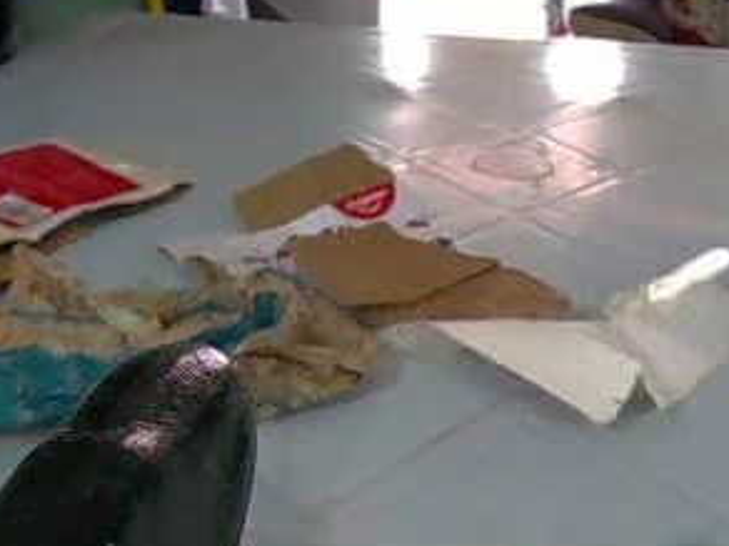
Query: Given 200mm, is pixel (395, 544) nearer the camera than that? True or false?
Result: false
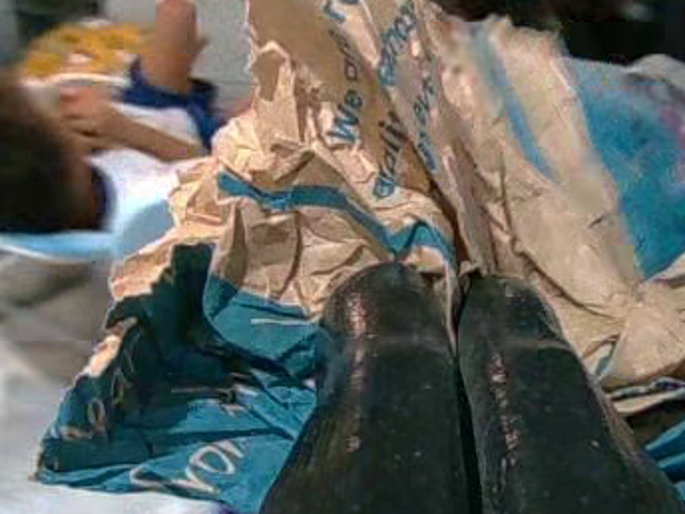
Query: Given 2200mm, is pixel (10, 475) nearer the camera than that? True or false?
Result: true
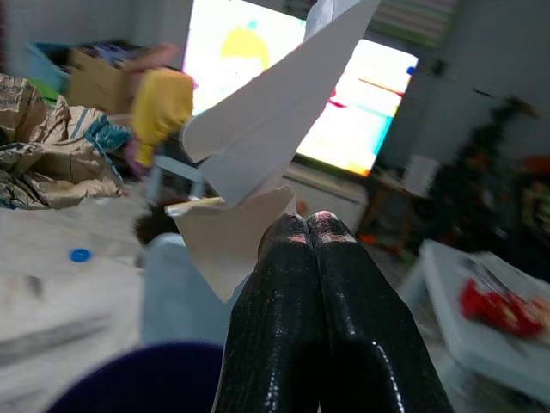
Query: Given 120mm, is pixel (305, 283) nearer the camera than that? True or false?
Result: true
